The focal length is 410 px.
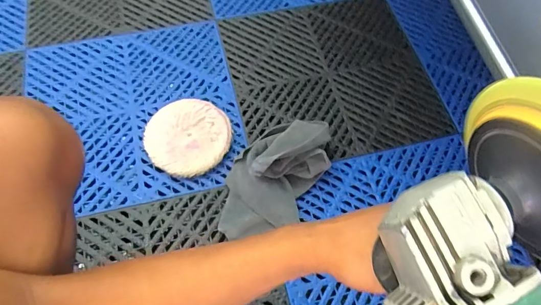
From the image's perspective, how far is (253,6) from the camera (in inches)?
37.02

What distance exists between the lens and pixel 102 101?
79.4 centimetres

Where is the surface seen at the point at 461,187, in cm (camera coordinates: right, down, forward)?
(12.2, 2.2, 26.0)

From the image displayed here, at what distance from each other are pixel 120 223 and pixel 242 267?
1.327 ft

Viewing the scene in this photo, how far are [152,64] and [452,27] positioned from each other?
2.165 feet

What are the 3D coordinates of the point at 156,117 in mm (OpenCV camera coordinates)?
(-215, -66, 764)

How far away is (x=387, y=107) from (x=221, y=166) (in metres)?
0.346

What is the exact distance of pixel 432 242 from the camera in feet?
0.847

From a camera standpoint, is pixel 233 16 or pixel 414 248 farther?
pixel 233 16

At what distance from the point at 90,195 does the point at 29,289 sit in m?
0.425

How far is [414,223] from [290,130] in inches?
18.25

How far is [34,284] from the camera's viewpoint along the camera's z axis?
0.311m

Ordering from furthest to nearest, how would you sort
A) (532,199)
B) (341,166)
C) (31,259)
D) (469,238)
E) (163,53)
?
(163,53) → (341,166) → (31,259) → (532,199) → (469,238)

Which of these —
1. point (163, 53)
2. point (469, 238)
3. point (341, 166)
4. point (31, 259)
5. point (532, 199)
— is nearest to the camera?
point (469, 238)

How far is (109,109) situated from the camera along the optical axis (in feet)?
2.588

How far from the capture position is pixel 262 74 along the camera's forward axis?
0.845 m

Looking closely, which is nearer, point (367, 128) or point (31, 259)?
point (31, 259)

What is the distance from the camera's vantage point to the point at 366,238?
34.1 centimetres

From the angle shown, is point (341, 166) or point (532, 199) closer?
point (532, 199)

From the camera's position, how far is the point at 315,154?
70.0cm

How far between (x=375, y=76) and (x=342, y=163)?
0.229 m

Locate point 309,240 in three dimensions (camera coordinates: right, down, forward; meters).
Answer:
(0.034, 0.077, 0.358)

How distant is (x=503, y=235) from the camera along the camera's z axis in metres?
0.255
